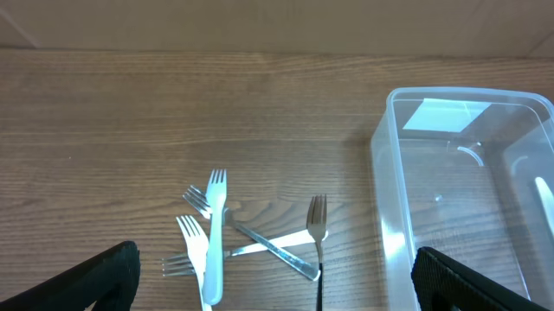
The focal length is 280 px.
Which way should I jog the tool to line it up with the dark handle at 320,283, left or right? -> To center on the dark handle at 320,283, the arm must translate right.
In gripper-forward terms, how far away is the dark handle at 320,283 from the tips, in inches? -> Counting only the direction the gripper points, the dark handle at 320,283 is ahead of the jaw tips by 6.0 in.
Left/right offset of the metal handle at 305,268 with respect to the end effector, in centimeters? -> The left/right gap between the gripper fingers and the metal handle at 305,268 measures 3.2 cm to the right.
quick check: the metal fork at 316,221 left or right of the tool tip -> Horizontally, the metal fork at 316,221 is offset from the gripper to the right.
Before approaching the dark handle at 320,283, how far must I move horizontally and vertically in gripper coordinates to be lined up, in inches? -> The sideways and vertical offset from the gripper's axis to the dark handle at 320,283 is 1.9 in to the right and 7.9 in down.
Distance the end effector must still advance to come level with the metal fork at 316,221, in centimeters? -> Along the tool axis, the metal fork at 316,221 sits beyond the tool tip by 21.0 cm.
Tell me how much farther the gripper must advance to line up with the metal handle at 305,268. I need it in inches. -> The gripper's remaining advance to be level with the metal handle at 305,268 is 6.5 in.
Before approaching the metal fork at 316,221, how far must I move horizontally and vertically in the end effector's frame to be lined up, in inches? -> The sideways and vertical offset from the gripper's axis to the metal fork at 316,221 is 1.9 in to the right and 6.1 in down.
